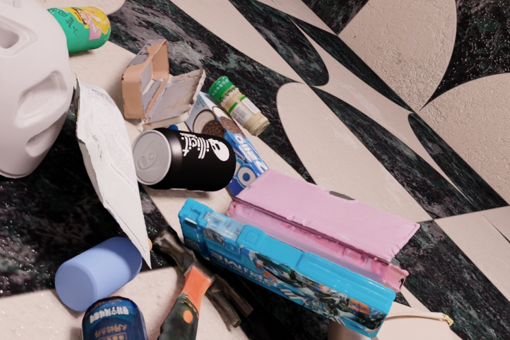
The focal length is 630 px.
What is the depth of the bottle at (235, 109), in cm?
102.7
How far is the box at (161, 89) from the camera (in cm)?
99.0
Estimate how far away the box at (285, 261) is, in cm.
73.7
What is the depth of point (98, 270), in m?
0.597
